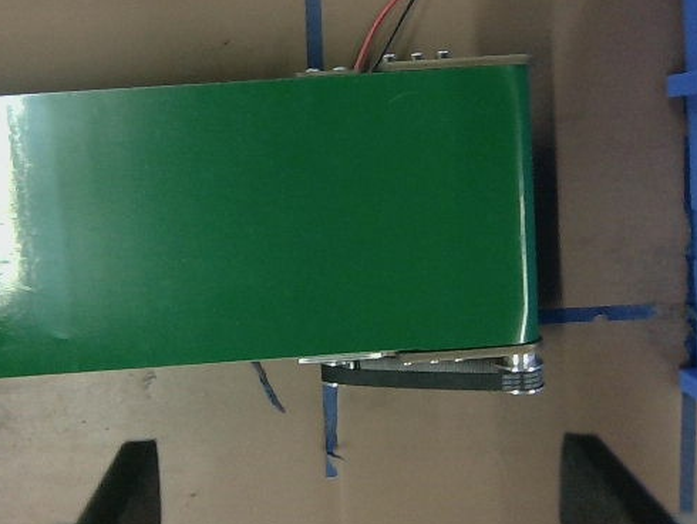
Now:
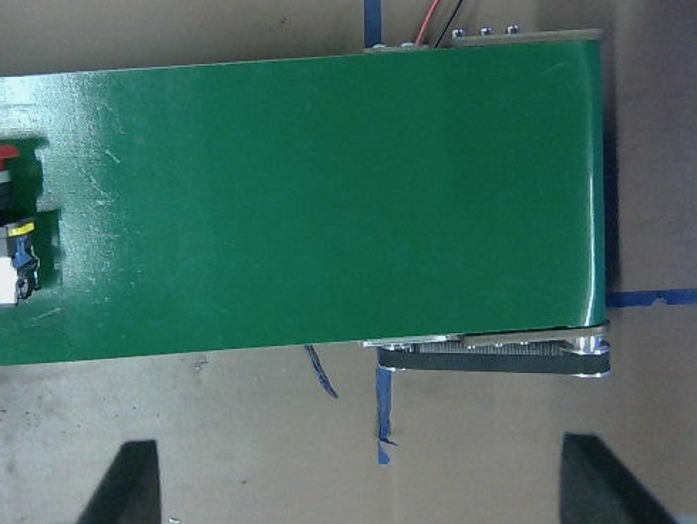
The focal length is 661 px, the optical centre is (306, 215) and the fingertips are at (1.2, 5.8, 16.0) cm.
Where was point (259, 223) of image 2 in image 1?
[190, 243]
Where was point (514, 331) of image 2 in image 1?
[448, 348]
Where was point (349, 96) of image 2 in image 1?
[279, 120]
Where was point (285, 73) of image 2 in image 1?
[213, 97]
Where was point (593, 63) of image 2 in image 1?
[522, 87]
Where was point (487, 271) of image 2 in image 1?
[421, 289]
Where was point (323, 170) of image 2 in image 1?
[254, 191]
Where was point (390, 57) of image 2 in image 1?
[320, 81]
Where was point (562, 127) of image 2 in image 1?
[492, 149]
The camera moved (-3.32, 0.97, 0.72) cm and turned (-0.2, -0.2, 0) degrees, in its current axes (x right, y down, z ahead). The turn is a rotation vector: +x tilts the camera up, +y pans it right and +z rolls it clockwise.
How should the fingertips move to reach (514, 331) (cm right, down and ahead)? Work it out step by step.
In image 1: (448, 348)
Lens distortion: small
Corrected for the turn = (448, 348) rotated by (0.2, 0.2, 0) degrees = (450, 346)
Shift in x = 450 − 514 = -64 px
Pixels from centre = 450 − 306 = 144 px
Depth = (focal length × move right − pixels from centre × move ahead) ÷ shift = (661 × (-3.32) − 144 × 0.72) ÷ (-64) = (-2194.52 − 103.68) ÷ (-64) = -2298.2 ÷ (-64) = 35.9 cm
Right of the camera = (x − centre x) × depth ÷ focal length = (514 − 306) × 35.9 ÷ 661 = 11.3 cm
Down from the camera = (y − centre y) × depth ÷ focal length = (331 − 215) × 35.9 ÷ 661 = 6.3 cm
Offset = (right, down, depth) − fingertips = (11.3, 6.3, 35.9) − (1.2, 5.8, 16.0) = (10.1, 0.5, 19.9) cm
If I closed now, would that point be between the fingertips? no
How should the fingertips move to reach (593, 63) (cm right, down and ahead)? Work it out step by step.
In image 1: (522, 87)
Lens distortion: small
Corrected for the turn = (522, 87) rotated by (0.2, 0.2, 0) degrees = (525, 84)
Shift in x = 525 − 593 = -68 px
Pixels from centre = 525 − 306 = 219 px
Depth = (focal length × move right − pixels from centre × move ahead) ÷ shift = (661 × (-3.32) − 219 × 0.72) ÷ (-68) = (-2194.52 − 157.68) ÷ (-68) = -2352.2 ÷ (-68) = 34.6 cm
Right of the camera = (x − centre x) × depth ÷ focal length = (593 − 306) × 34.6 ÷ 661 = 15.0 cm
Down from the camera = (y − centre y) × depth ÷ focal length = (63 − 215) × 34.6 ÷ 661 = -8.0 cm
Offset = (right, down, depth) − fingertips = (15.0, -8.0, 34.6) − (1.2, 5.8, 16.0) = (13.8, -13.8, 18.6) cm
If I closed now, would that point be between the fingertips? no
